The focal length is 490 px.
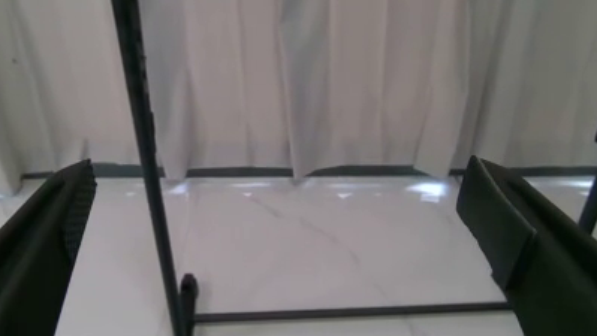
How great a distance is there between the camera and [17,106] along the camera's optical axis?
1354mm

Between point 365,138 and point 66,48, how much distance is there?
2.978ft

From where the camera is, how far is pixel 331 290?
1107mm

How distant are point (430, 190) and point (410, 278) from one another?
40.1 cm

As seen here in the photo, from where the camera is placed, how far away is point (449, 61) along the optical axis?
1360 mm

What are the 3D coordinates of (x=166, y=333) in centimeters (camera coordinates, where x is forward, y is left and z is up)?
(97.2, 27.3, -34.6)

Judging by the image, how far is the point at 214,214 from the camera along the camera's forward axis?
1361mm

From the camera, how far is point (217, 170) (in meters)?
1.523

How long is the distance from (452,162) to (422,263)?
398 millimetres

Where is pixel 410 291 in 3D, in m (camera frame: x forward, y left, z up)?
(1.116, -0.249, -0.280)

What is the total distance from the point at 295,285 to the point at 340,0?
2.442 feet

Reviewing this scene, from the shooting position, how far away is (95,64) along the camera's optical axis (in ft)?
4.386

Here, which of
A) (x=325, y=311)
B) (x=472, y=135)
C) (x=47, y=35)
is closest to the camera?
(x=325, y=311)

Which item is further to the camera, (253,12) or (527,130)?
(527,130)

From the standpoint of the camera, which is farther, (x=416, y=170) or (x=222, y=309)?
(x=416, y=170)

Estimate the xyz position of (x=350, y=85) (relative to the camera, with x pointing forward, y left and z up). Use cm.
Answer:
(143.1, -14.6, 23.3)

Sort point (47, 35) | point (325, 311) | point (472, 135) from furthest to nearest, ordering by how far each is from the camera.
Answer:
point (472, 135), point (47, 35), point (325, 311)

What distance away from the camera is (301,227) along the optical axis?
1316mm

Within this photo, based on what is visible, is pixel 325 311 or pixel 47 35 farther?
pixel 47 35

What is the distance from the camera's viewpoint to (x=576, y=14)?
4.351 feet

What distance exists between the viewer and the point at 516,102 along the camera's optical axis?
4.485ft

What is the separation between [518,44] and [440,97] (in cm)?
22.7

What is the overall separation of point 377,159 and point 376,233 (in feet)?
1.022
